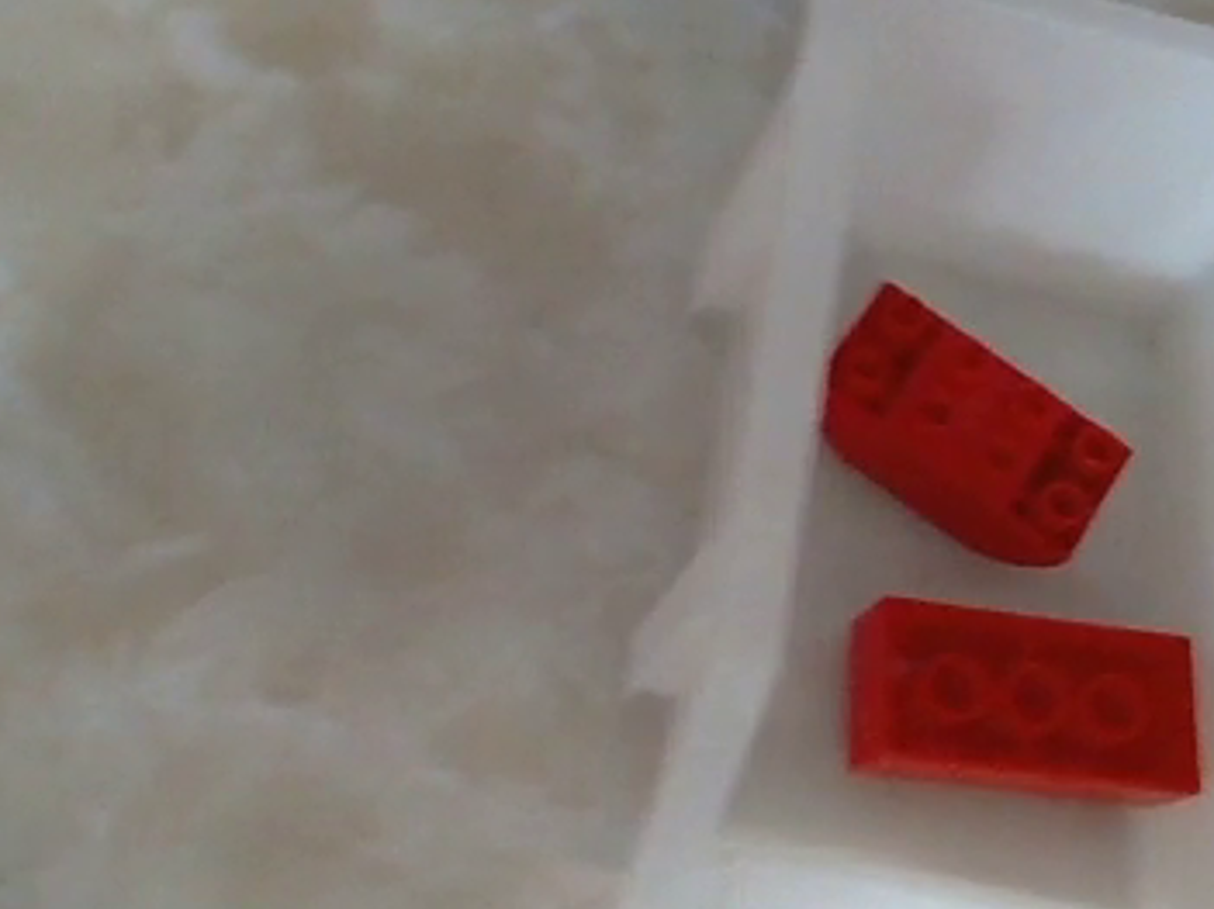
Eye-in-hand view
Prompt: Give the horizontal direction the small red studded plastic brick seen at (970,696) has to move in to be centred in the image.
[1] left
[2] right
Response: 1

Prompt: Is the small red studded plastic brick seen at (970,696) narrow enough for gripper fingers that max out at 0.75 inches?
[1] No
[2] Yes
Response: 1

